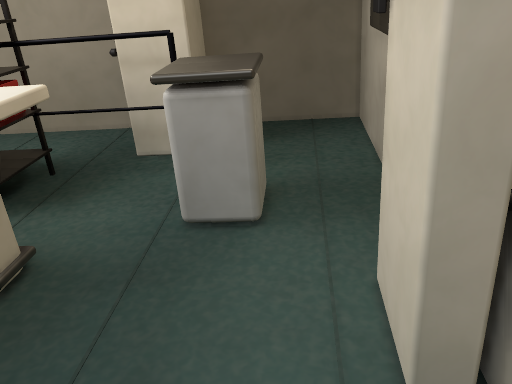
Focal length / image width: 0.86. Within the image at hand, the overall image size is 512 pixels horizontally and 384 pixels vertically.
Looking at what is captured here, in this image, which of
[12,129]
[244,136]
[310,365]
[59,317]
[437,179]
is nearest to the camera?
[437,179]

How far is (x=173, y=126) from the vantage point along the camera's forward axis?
2.209m

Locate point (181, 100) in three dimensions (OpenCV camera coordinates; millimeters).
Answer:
(-361, -443, 2149)

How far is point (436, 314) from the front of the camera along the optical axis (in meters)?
1.214

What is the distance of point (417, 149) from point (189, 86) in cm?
133.0

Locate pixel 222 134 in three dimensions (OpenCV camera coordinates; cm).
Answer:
(-16.7, -28.6, 220.4)

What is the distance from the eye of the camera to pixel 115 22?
3155 millimetres

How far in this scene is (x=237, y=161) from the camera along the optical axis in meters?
2.258

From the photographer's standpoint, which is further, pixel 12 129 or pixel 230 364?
pixel 12 129

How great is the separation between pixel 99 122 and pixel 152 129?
4.004 feet

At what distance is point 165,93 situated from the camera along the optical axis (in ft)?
7.086

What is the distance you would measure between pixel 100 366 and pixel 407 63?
140.0 cm

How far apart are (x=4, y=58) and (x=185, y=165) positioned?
3022 millimetres

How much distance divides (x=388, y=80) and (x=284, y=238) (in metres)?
1.021

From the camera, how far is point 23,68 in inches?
117.38

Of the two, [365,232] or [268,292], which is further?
[365,232]

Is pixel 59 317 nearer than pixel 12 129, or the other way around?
pixel 59 317

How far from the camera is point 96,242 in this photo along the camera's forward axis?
2.355 m

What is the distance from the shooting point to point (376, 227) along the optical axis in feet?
7.483

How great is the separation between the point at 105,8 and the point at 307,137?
7.032 ft

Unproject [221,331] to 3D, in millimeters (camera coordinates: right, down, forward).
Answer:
(-130, 524, 1666)

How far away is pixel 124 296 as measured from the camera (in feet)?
6.258

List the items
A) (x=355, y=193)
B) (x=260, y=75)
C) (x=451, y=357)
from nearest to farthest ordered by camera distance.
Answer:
1. (x=451, y=357)
2. (x=355, y=193)
3. (x=260, y=75)
